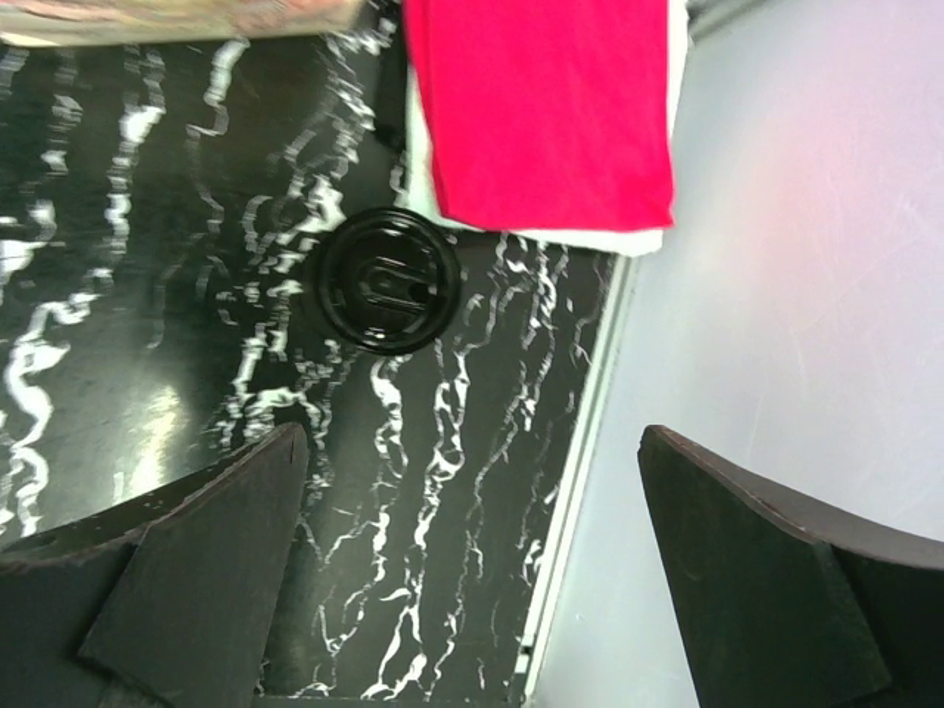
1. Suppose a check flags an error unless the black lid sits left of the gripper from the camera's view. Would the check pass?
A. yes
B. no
A
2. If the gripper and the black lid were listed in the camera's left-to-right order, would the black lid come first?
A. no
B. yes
B
